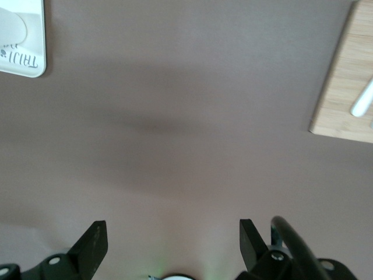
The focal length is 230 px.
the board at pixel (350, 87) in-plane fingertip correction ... Right 0.317 m, up 0.130 m.
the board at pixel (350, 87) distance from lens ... 0.418 m.
